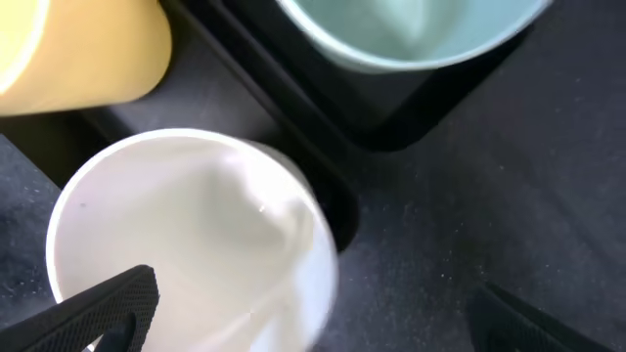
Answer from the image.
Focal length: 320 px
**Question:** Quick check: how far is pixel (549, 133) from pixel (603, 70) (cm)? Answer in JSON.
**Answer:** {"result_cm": 3.5}

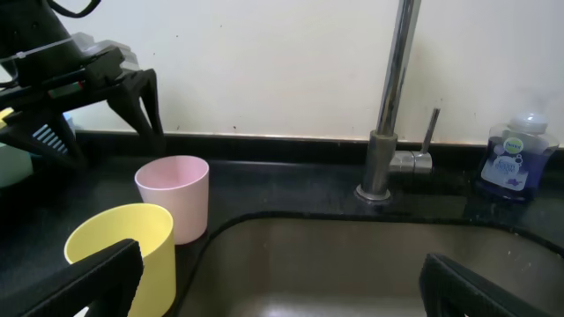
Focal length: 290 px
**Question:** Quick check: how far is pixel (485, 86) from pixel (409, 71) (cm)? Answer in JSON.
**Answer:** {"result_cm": 13.0}

